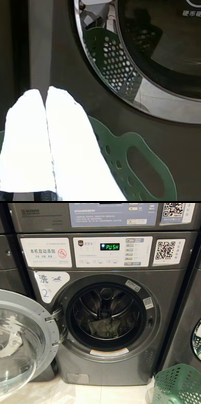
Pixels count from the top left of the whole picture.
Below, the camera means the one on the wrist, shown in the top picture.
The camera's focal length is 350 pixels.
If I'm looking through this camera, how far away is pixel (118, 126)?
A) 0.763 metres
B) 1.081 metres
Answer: A
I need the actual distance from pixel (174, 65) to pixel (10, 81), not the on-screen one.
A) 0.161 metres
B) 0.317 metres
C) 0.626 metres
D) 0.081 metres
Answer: B
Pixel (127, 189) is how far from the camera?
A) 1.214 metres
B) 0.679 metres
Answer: B
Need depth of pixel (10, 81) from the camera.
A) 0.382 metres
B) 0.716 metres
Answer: B
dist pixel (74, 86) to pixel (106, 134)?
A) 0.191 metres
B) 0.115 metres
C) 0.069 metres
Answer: B
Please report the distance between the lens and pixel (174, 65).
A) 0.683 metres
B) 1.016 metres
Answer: A
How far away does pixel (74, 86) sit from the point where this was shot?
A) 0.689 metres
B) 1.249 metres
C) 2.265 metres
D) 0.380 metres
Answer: A
